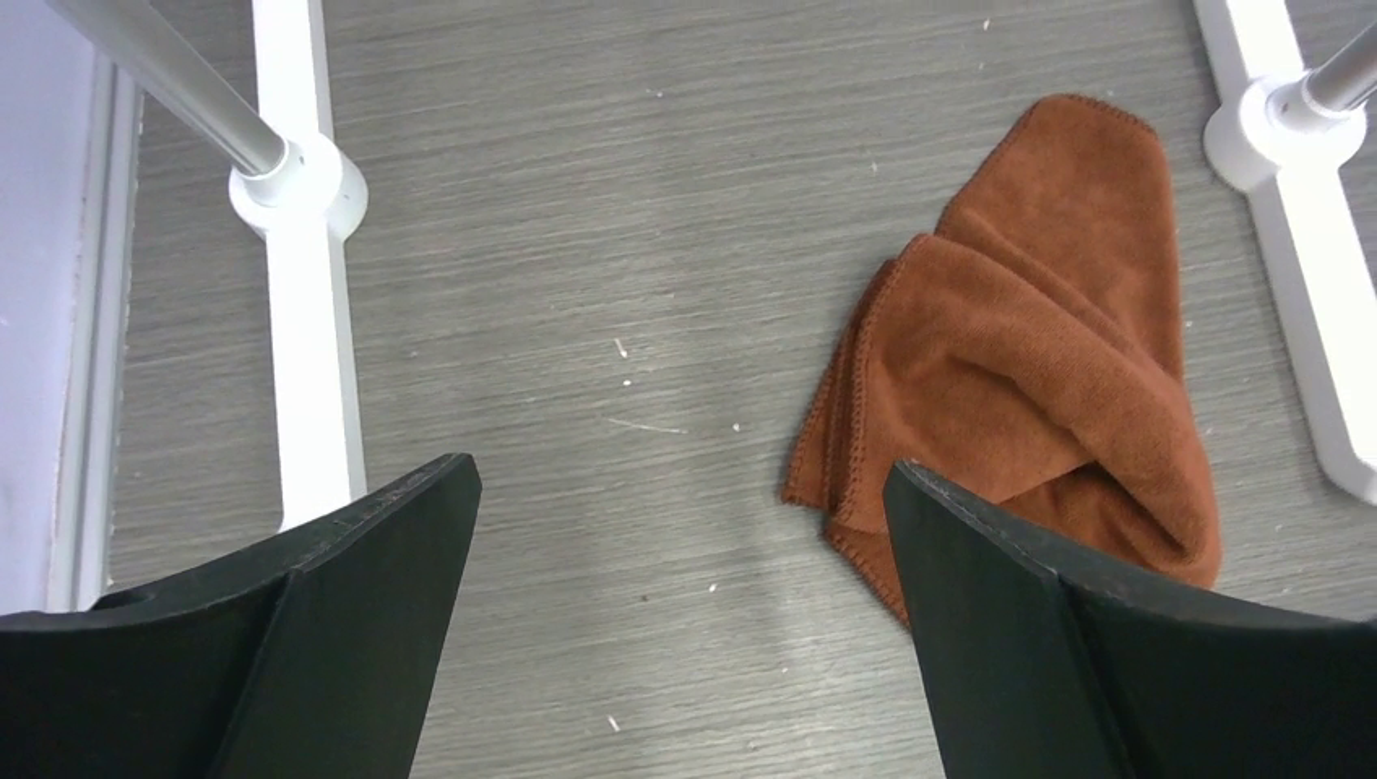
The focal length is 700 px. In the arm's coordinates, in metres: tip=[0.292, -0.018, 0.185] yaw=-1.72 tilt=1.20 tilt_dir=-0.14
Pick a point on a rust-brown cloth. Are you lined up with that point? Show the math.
Rust-brown cloth: at (1001, 380)
Going straight down, the gripper lands at: (688, 558)
Error right in the image ≈ 0.128 m
Error up in the image ≈ 0.066 m
Image right, in the arm's axes = (cos(yaw), sin(yaw)) = (cos(-1.72), sin(-1.72)) = (-0.149, -0.989)
Image up, in the arm's axes = (-sin(yaw), cos(yaw)) = (0.989, -0.149)
Move = error right × image right + error up × image up = 0.128 × (-0.149, -0.989) + 0.066 × (0.989, -0.149) = (0.046, -0.136) m
New position = tip + move = (0.292, -0.018) + (0.046, -0.136) = (0.338, -0.154) m
Distance to move = √(0.046² + (-0.136)²) = 0.144 m
Lined up (within 0.02 m)? 0.144 ≥ 0.02, so no
